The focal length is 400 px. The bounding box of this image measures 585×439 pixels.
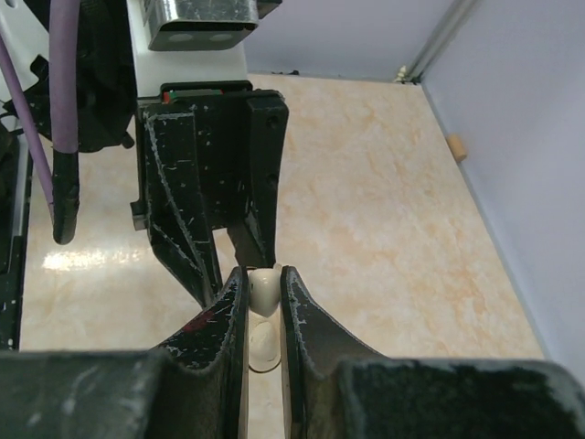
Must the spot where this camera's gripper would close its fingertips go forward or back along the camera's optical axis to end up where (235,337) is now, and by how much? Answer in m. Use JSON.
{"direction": "back", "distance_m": 0.064}

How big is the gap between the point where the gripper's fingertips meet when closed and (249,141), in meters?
0.09

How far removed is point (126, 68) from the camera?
9.72 inches

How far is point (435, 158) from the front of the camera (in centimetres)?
74.8

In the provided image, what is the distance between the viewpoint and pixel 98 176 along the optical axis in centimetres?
53.3

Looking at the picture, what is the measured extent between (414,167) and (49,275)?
1.946ft

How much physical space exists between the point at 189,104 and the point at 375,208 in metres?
0.50

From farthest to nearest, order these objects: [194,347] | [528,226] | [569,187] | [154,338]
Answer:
[528,226], [569,187], [154,338], [194,347]

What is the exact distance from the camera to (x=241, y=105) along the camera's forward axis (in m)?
0.20

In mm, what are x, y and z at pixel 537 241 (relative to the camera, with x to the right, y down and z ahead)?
(399, 37, 654)

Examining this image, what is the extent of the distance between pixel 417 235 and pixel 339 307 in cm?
19.5

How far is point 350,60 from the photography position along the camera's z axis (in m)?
0.83

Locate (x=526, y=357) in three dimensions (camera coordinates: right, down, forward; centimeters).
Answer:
(35.1, 20.7, 60.0)

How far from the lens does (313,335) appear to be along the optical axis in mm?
85

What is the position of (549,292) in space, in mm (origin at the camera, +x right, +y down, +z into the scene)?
(408, 116, 636)

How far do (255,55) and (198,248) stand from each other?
2.152 feet

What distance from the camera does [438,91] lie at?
83.6 cm

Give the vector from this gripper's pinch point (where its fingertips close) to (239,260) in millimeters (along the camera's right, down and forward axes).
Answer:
(-24, 4, 97)

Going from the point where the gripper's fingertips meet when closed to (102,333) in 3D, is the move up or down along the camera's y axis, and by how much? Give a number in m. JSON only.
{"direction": "down", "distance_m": 0.110}

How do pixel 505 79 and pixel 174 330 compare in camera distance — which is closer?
pixel 174 330

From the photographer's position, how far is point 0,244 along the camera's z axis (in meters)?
0.45

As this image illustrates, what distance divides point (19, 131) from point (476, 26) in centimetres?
77.8

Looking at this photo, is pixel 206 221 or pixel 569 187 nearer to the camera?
pixel 206 221

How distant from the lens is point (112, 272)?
48.1 cm

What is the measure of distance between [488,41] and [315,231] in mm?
478

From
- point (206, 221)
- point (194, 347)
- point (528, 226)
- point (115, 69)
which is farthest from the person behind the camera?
point (528, 226)

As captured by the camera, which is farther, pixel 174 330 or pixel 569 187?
pixel 569 187
